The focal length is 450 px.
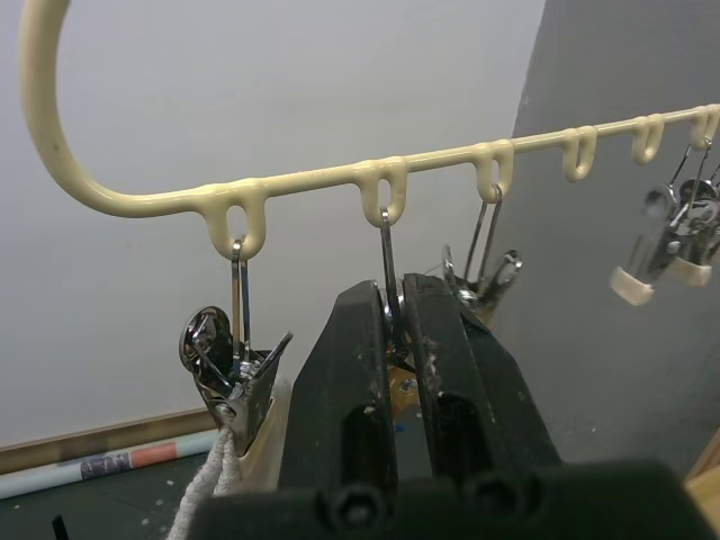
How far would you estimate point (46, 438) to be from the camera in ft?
2.98

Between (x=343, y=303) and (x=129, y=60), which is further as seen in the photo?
(x=129, y=60)

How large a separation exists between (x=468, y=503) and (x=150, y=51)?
2.537ft

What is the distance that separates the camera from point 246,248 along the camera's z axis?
0.12 metres

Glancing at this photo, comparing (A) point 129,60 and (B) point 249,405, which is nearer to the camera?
(B) point 249,405

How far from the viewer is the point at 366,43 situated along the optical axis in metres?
0.75

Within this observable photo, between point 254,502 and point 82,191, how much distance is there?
8.3 cm

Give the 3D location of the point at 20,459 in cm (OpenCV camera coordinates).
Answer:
(-69.4, 39.2, 88.3)

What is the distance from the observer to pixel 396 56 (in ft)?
2.56

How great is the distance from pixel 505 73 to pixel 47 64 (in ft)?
2.98

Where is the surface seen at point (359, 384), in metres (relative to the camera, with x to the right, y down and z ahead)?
(0.000, 0.018, 0.068)

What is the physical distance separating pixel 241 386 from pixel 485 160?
0.321 feet

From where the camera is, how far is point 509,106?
35.34 inches

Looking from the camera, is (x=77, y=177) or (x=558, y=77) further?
(x=558, y=77)

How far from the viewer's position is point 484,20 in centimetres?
79.4

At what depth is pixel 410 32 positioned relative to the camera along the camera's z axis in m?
0.77

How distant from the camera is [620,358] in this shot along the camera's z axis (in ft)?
2.52
